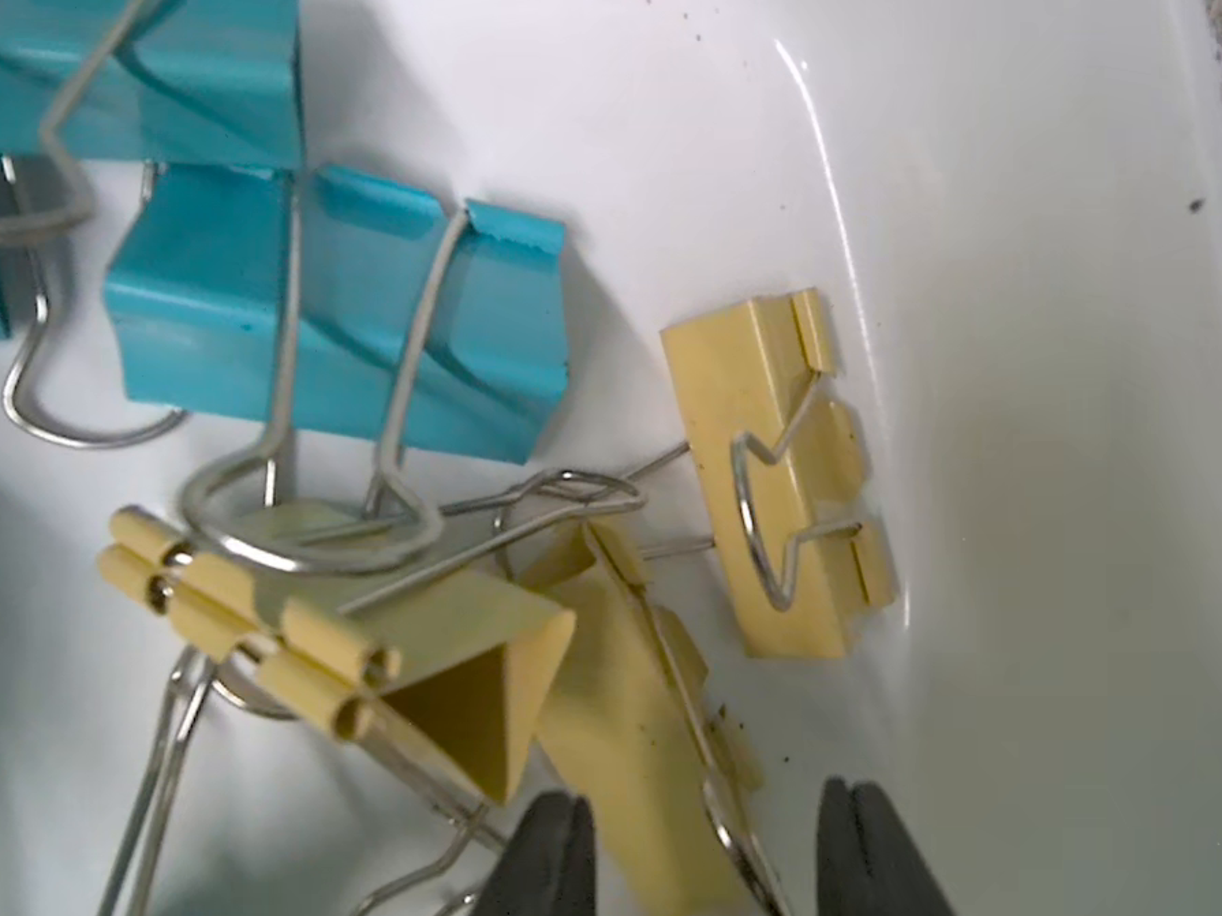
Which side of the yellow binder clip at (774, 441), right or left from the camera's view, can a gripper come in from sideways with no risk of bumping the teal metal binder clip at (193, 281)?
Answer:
right
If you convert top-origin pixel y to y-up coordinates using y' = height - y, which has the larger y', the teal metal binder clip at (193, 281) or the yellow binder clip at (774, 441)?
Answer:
the teal metal binder clip
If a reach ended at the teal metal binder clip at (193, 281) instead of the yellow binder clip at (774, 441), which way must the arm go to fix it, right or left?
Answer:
right
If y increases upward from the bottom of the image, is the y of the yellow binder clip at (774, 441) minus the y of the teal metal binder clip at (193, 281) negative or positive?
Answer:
negative
